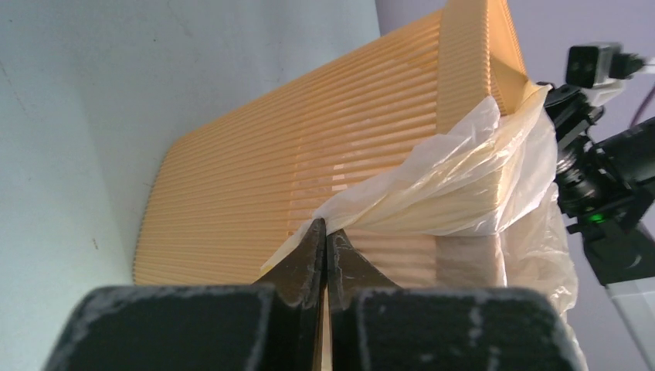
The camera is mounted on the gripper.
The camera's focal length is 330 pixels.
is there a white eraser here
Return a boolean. False
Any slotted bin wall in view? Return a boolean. True
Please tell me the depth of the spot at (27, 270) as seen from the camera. 23.6 cm.
